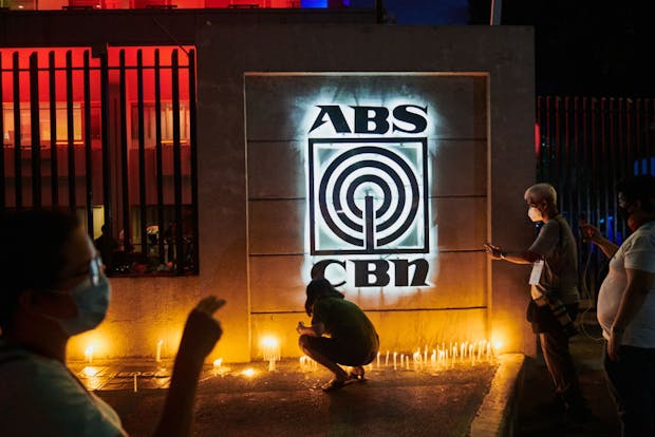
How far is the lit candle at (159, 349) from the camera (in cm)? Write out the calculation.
Opposite edges: (160, 339), (157, 362)
Actual size ≈ 27.4 cm
Apparent size = √((160 − 157)² + (362 − 339)²) = 23 px
Focal length ≈ 690 px
Depth = focal length × actual size ÷ apparent size = 690 × 27.4 ÷ 23 = 822.0 cm
